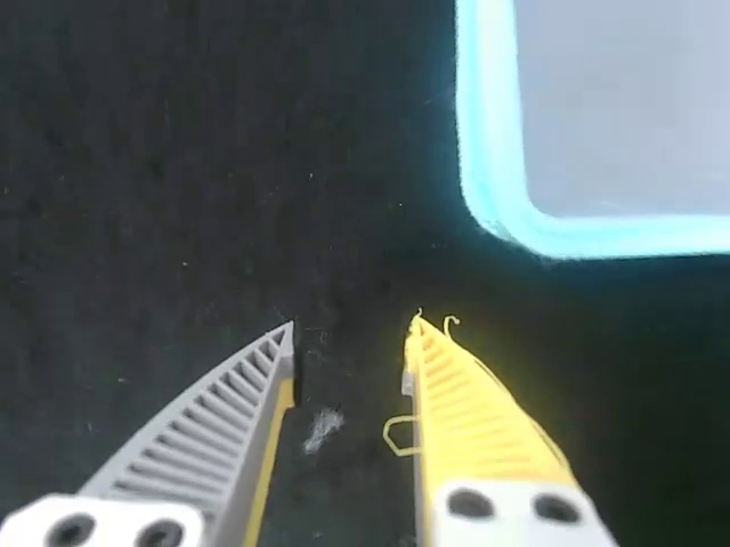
**Answer this for the image: the spot at pixel (136, 440) closer to the camera than the spot at pixel (703, 377)? True or false?**
True.

**What's the distance from my viewpoint to the spot at pixel (315, 307)?**
18 centimeters.

**what's the real distance the spot at pixel (383, 364) to the spot at pixel (703, 377)**
11 centimeters.

**Need depth of the spot at pixel (698, 103) from the camera.**
17 centimeters.

**I'd like to know the distance between the spot at pixel (136, 440) and the spot at pixel (697, 419).**
18 centimeters.

**Quick one: depth of the spot at pixel (697, 419)?**
18 centimeters.

